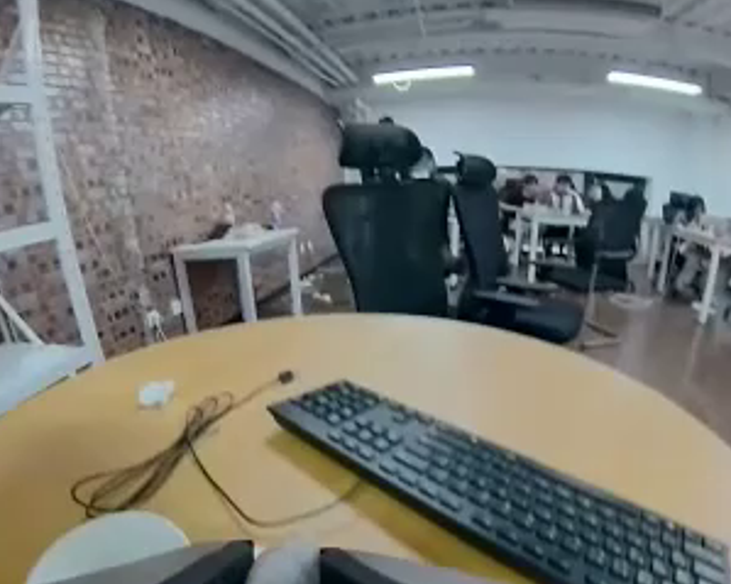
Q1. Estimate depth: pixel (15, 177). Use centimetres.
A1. Maybe 121.9 centimetres.

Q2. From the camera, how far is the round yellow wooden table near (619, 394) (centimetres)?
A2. Estimated at 45.1 centimetres.

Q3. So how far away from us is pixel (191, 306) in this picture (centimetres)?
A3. 239.4 centimetres or so.

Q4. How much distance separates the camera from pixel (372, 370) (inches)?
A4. Close to 20.7 inches.

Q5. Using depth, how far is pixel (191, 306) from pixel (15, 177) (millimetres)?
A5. Roughly 1390 millimetres in a straight line.

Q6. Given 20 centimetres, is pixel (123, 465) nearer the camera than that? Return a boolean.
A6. false

